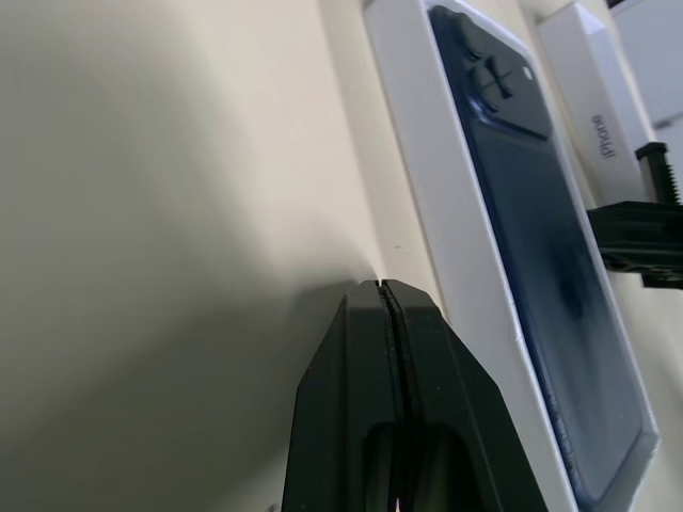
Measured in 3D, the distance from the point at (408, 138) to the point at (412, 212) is 0.02 m.
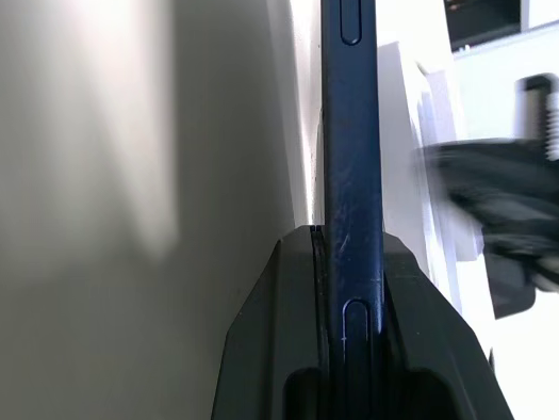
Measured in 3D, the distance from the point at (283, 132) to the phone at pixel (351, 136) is 0.08 m.
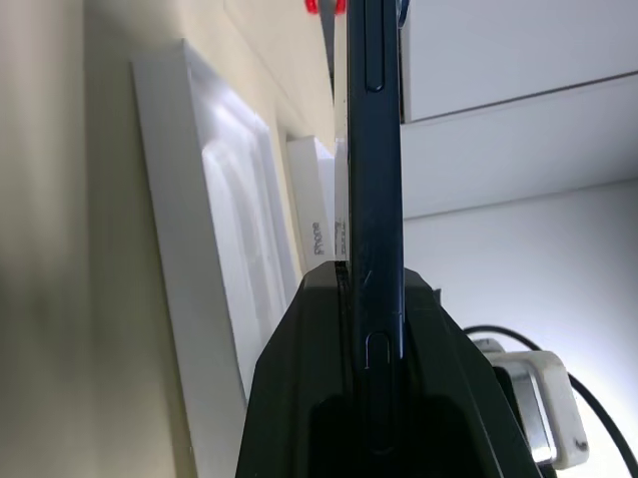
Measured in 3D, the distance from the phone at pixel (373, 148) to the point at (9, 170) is 0.10 m.
